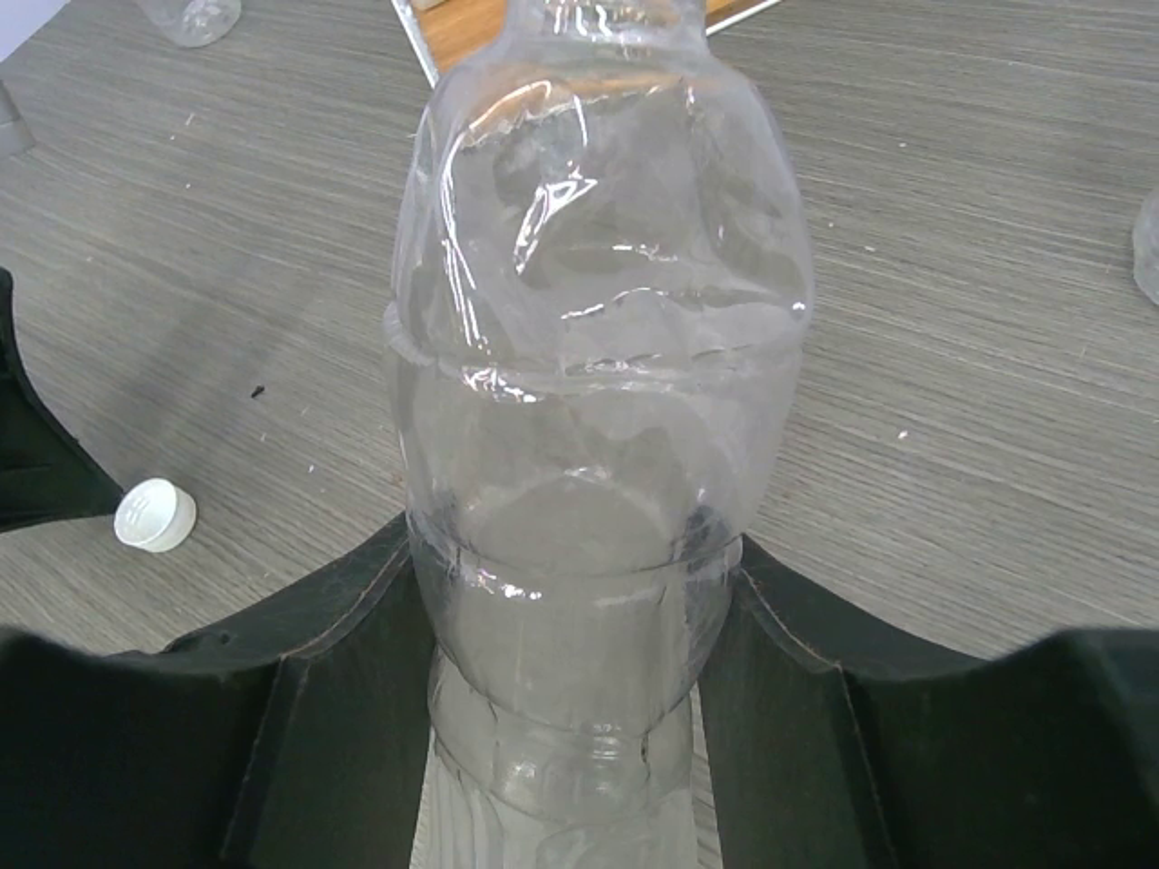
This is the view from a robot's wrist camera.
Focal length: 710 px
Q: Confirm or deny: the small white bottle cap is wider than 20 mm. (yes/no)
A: yes
